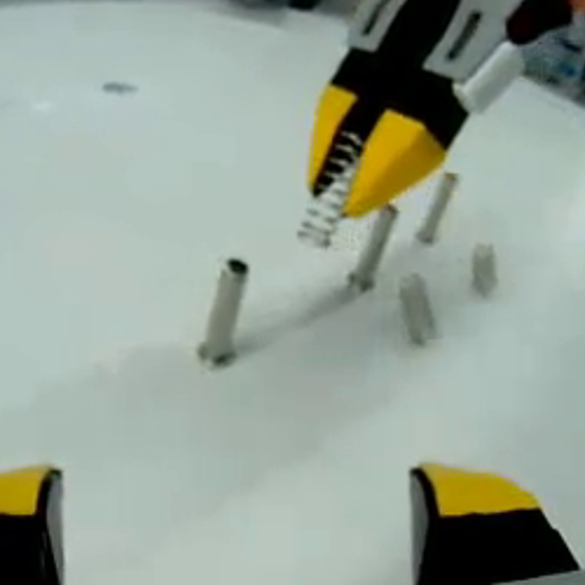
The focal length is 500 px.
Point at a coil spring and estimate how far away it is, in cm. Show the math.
Position in the image: (326, 211)
Edges: (314, 242), (354, 135)
Size in pixels = √((354 − 314)² + (242 − 135)²) = 114 px
Actual size ≈ 5.0 cm
Depth = focal length × actual size ÷ size in pixels = 500 × 5.0 ÷ 114 = 21.9 cm
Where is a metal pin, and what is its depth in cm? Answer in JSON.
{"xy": [216, 352], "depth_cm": 23.5}
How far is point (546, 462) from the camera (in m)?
0.212
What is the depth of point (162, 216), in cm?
33.8
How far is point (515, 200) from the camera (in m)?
0.495
